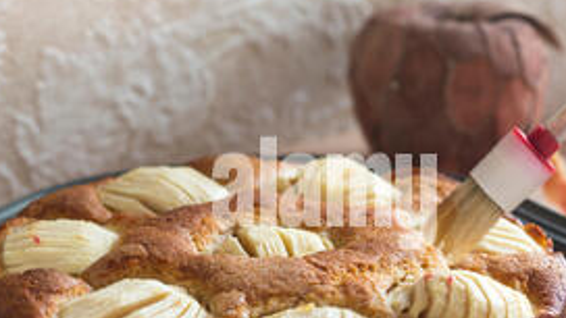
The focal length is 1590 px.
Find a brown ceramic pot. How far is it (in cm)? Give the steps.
Pixel: (448, 80)
Endpoints: (352, 94), (548, 63)
Span in the image = √((548 − 352)² + (94 − 63)²) = 198 px
Physical span ≈ 11.4 cm
Depth = focal length × physical span / span in the image = 1590 × 11.4 / 198 = 91.5 cm
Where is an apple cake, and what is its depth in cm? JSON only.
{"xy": [265, 300], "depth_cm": 65.6}
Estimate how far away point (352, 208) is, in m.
0.74
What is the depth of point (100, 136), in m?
0.91
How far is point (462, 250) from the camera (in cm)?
71.1
